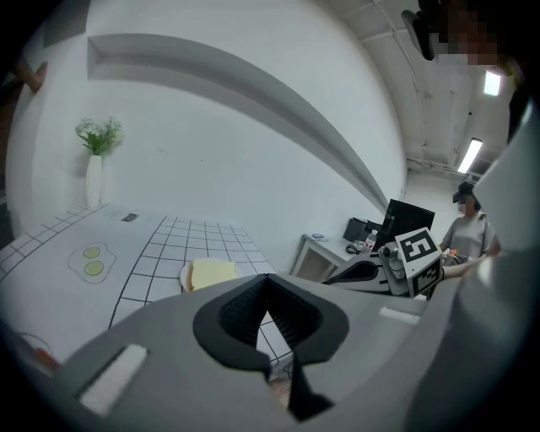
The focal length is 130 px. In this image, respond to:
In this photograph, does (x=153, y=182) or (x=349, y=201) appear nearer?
(x=153, y=182)

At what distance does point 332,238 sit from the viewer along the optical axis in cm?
121.4

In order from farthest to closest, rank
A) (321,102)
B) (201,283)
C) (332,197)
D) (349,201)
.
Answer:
(349,201)
(332,197)
(321,102)
(201,283)

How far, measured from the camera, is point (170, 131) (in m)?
0.403

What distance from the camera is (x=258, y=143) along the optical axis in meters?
0.617

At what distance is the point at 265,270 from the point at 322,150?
0.909 meters

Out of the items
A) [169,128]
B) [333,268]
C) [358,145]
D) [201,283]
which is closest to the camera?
[201,283]

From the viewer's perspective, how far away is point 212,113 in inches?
18.11

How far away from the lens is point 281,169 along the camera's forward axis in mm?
733

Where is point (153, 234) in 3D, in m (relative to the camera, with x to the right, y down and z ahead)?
(-0.389, 0.064, 0.336)

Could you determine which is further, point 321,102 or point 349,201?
point 349,201

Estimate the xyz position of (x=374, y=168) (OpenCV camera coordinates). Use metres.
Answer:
(1.094, -0.489, 1.070)

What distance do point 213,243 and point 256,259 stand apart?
16.6 cm

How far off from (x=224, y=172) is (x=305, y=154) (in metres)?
0.545

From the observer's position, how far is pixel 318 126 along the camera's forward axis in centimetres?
68.3

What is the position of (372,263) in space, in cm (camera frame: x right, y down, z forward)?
(19.3, 9.1, 19.2)

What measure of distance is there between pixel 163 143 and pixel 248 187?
0.458 metres

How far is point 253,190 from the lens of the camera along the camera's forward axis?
0.687 metres

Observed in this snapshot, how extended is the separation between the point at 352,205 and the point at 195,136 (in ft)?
5.146

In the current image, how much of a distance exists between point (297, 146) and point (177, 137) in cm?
65.6

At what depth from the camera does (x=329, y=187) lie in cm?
101.2

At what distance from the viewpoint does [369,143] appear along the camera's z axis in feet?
2.945

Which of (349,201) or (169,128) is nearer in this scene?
(169,128)
